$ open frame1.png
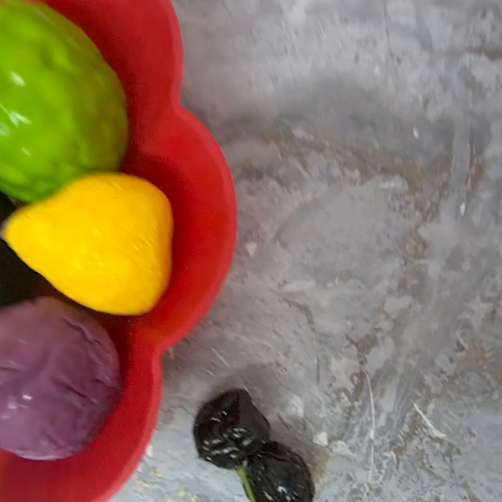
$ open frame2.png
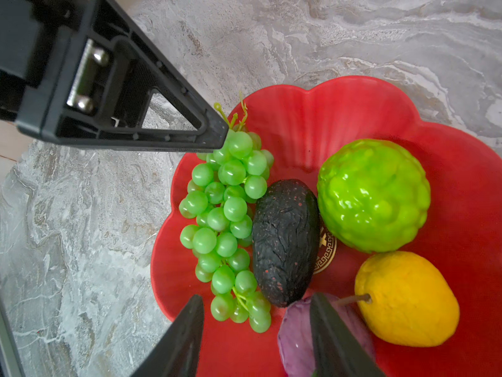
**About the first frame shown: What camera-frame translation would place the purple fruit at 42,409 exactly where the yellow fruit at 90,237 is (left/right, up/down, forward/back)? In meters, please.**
right 0.016 / up 0.056 / forward 0.001

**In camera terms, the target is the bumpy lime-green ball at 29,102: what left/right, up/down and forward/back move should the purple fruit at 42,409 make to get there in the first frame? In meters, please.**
left 0.004 / up 0.097 / back 0.002

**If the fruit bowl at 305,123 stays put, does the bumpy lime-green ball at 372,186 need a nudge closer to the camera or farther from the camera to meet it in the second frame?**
farther

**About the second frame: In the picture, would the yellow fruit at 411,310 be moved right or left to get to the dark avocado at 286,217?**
left

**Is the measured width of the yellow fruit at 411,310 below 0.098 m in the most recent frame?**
yes

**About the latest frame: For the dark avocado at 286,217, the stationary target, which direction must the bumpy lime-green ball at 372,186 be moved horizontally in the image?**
left

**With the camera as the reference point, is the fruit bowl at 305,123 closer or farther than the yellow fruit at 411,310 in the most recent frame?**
farther

